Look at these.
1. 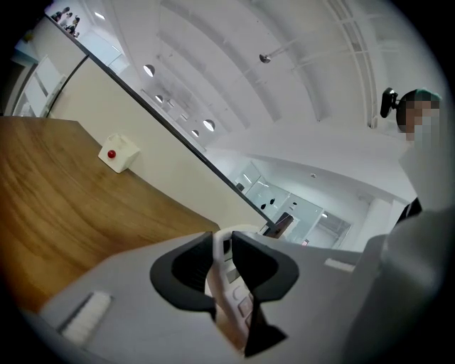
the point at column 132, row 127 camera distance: 34 centimeters
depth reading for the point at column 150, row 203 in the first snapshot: 35 centimeters
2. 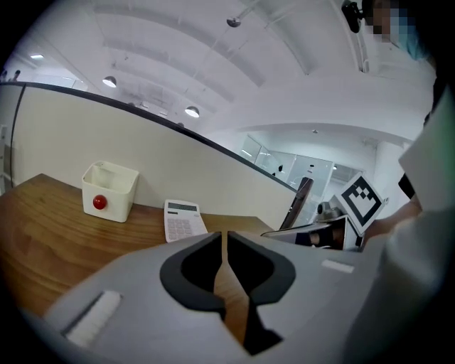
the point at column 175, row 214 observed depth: 29 centimeters
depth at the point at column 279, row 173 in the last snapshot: 363 centimeters
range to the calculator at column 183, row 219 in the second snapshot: 29 centimeters
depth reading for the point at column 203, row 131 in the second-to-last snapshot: 527 centimeters
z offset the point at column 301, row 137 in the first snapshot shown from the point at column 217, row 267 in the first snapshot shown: 189 centimeters
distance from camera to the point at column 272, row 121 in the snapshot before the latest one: 319 centimeters
